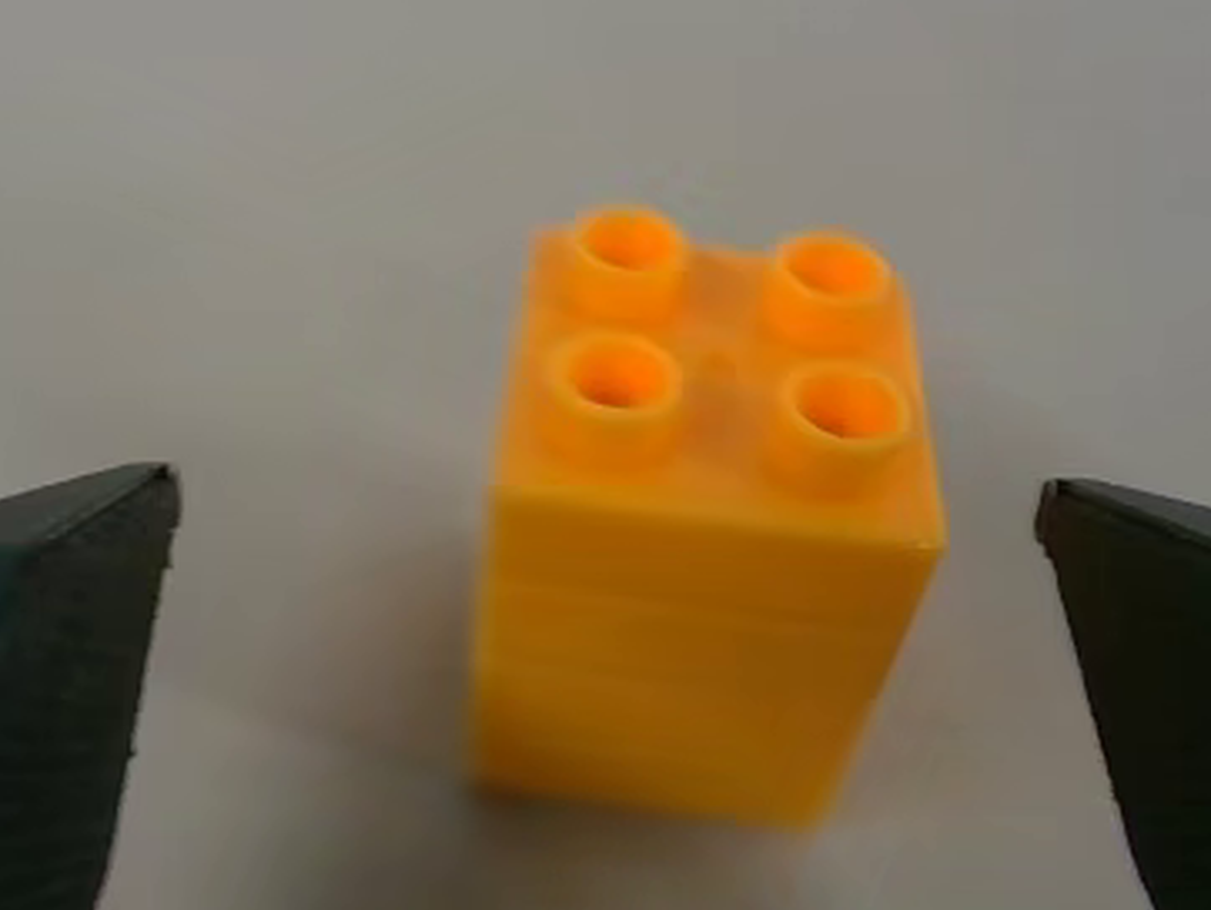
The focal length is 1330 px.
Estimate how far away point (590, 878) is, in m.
0.119
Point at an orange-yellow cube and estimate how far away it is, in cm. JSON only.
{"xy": [707, 513], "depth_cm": 10.0}
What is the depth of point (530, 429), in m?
0.105
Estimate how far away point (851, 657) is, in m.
0.108
